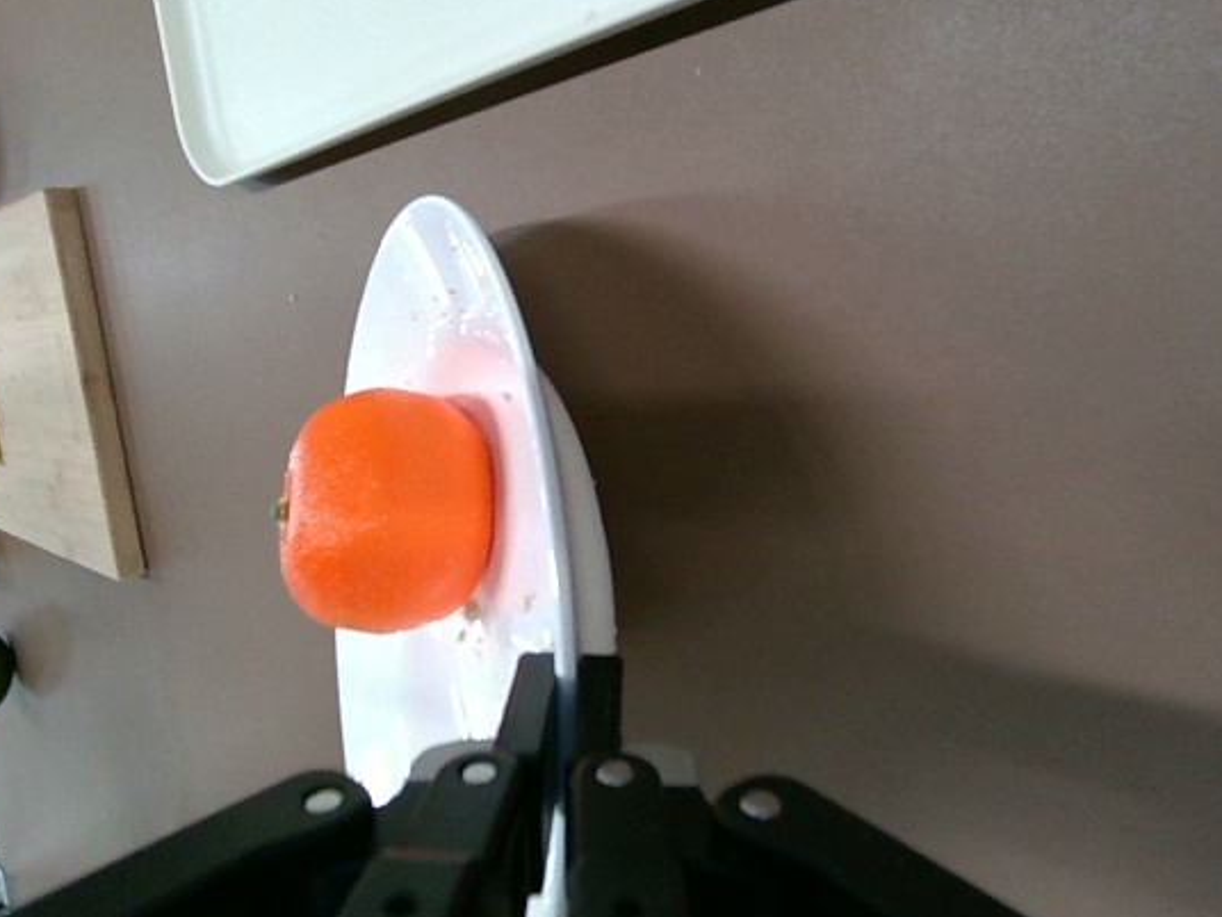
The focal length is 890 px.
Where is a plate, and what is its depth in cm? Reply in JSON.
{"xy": [436, 329], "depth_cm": 24.8}
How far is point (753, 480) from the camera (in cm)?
21.9
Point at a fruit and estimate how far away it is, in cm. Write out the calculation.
Location: (386, 512)
Endpoints: (385, 391), (385, 630)
Size in the image = 630 - 391 = 239 px
Real size ≈ 6.1 cm
Distance from the camera = focal length * real size / size in the image = 890 * 6.1 / 239 = 22.7 cm
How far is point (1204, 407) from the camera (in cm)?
15.2
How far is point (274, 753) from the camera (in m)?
0.45
